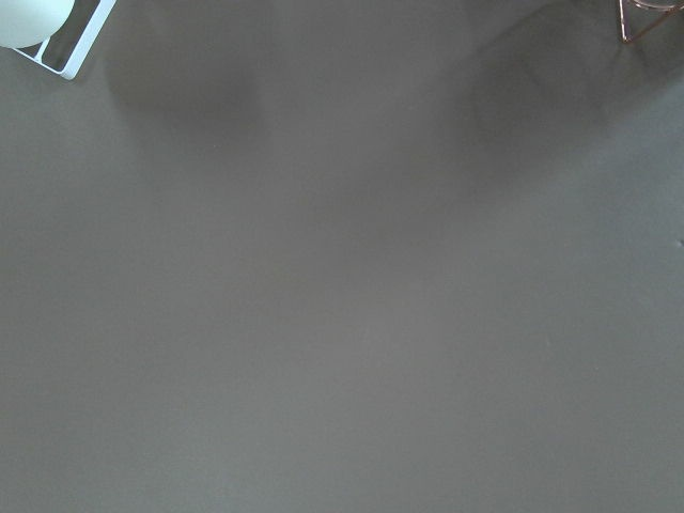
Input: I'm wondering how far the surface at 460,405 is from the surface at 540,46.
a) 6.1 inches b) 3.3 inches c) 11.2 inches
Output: c) 11.2 inches
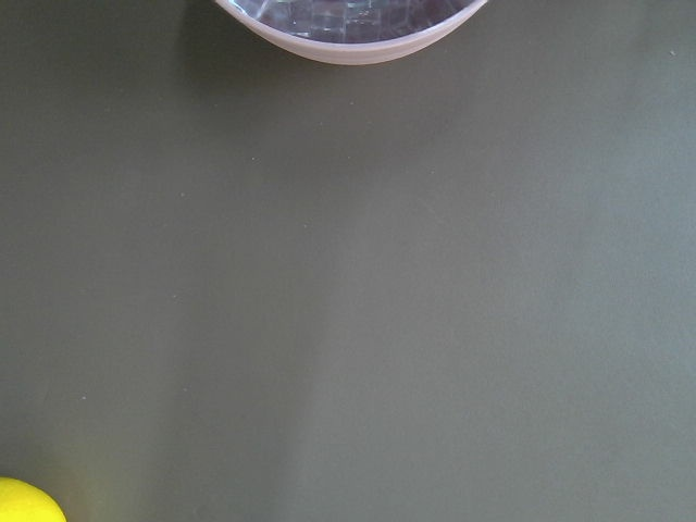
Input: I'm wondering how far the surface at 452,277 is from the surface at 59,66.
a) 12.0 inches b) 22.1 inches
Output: a) 12.0 inches
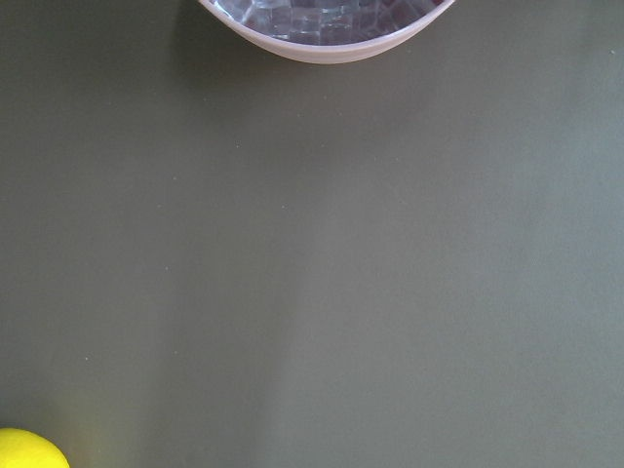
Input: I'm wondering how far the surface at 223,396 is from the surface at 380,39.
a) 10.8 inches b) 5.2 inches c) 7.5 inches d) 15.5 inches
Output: a) 10.8 inches
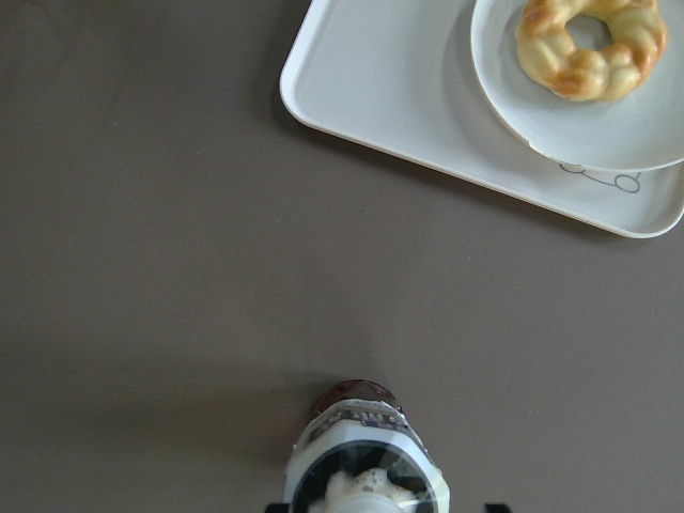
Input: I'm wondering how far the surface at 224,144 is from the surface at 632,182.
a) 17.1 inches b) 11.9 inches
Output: b) 11.9 inches
